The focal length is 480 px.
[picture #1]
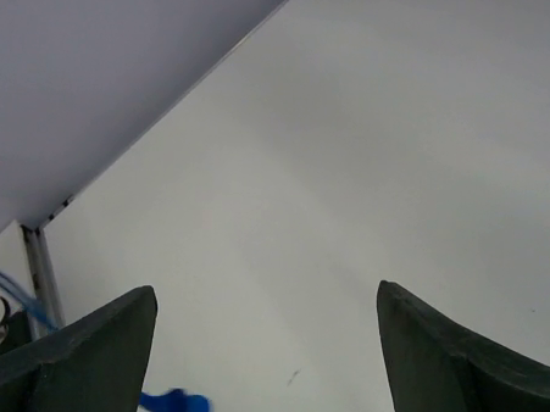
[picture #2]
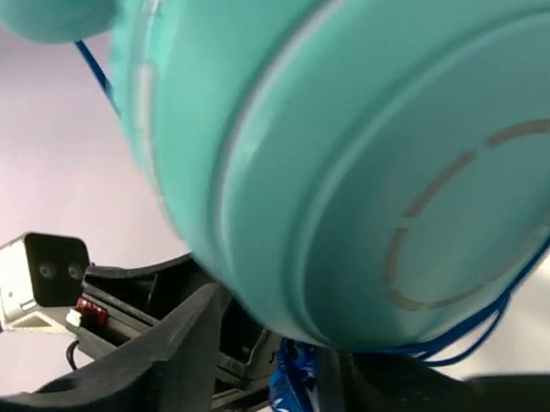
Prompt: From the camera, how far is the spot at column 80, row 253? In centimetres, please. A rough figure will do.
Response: 27

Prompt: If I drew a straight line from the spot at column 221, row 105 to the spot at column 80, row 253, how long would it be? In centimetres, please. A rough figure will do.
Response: 24

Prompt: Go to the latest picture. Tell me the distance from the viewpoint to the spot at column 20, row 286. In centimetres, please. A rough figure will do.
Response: 24

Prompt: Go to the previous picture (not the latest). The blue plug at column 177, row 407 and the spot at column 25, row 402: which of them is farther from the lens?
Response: blue plug at column 177, row 407

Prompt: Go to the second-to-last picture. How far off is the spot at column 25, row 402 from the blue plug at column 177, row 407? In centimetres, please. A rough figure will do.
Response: 35

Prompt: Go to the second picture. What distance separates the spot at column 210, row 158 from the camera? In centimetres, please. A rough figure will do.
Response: 7

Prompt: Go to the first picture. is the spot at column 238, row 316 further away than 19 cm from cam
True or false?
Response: True

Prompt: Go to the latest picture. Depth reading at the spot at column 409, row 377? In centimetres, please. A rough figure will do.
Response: 7

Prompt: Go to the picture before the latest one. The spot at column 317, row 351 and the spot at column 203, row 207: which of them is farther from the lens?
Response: spot at column 203, row 207

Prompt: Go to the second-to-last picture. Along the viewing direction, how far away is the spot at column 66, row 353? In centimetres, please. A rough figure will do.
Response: 9

